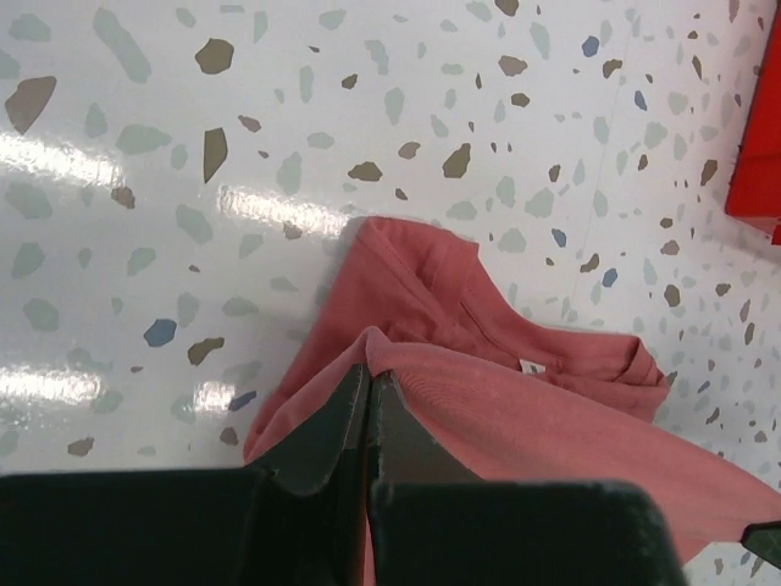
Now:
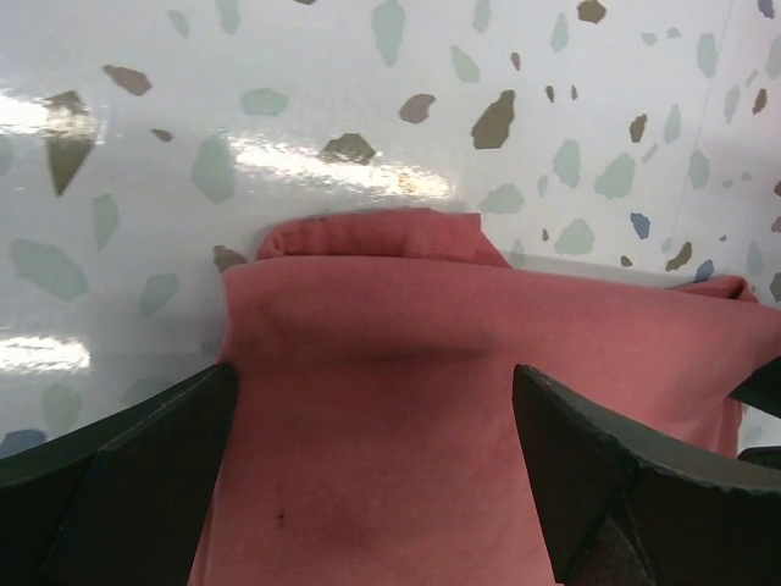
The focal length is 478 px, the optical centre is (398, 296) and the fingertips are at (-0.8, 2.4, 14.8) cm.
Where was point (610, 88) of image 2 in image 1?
[534, 146]
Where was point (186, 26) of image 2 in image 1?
[282, 97]
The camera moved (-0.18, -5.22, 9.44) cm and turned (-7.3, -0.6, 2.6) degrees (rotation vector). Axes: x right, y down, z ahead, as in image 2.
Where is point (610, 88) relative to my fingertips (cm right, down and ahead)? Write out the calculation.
In image 1: (534, 146)
Lens distortion: small
With the camera's turn undone = (534, 146) rotated by (7.3, 0.6, -2.6) degrees = (538, 69)
Disparity in x = 538 - 610 = -72 px
Pixels from centre = 538 - 398 = 140 px
Depth = (focal length × move right - pixels from centre × move ahead) / disparity = (478 × (-0.18) - 140 × 9.44) / (-72) = (-86.04 - 1321.6) / (-72) = -1407.64 / (-72) = 19.6 cm
Right of the camera ≈ 8.8 cm
Down from the camera ≈ -8.7 cm
From the fingertips = (right, down, depth) - fingertips = (8.8, -8.7, 19.6) - (-0.8, 2.4, 14.8) = (9.6, -11.1, 4.8) cm
Between the fingers? no
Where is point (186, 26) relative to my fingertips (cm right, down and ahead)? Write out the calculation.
In image 1: (282, 97)
Lens distortion: small
With the camera's turn undone = (282, 97) rotated by (7.3, 0.6, -2.6) degrees = (269, 28)
Disparity in x = 269 - 186 = 83 px
Pixels from centre = 269 - 398 = -129 px
Depth = (focal length × move right - pixels from centre × move ahead) / disparity = (478 × (-0.18) - (-129) × 9.44) / 83 = (-86.04 - (-1217.76)) / 83 = 1131.72 / 83 = 13.6 cm
Right of the camera = (x - centre x) × depth / focal length = (186 - 398) × 13.6 / 478 = -6.0 cm
Down from the camera = (y - centre y) × depth / focal length = (26 - 296) × 13.6 / 478 = -7.7 cm
From the fingertips = (right, down, depth) - fingertips = (-6.0, -7.7, 13.6) - (-0.8, 2.4, 14.8) = (-5.2, -10.1, -1.2) cm
Between the fingers? no
